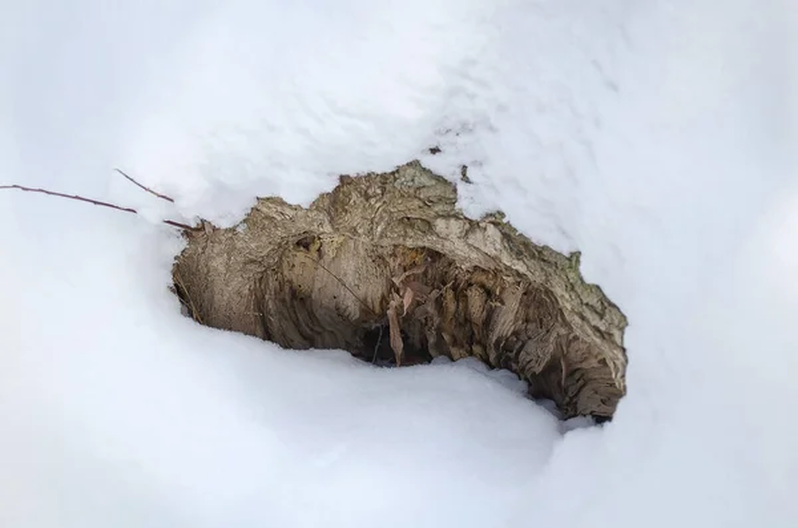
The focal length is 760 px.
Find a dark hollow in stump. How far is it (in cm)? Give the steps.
Pixel: (410, 286)
Edges: (190, 238), (621, 334)
Size in pixels = sqrt((621 - 190)^2 + (334 - 238)^2) = 442 px
Actual size: about 38.3 cm
Distance from the camera = focal length * actual size / size in pixels = 760 * 38.3 / 442 = 65.9 cm
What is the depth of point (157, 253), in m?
0.595
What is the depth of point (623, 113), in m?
0.456
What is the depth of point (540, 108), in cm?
48.3
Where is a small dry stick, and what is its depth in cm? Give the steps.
Pixel: (144, 186)
Edges: (113, 169), (173, 202)
Size in pixels = sqrt((173 - 113)^2 + (202 - 169)^2) = 68 px
Actual size: about 5.0 cm
Distance from the camera = focal length * actual size / size in pixels = 760 * 5.0 / 68 = 55.9 cm
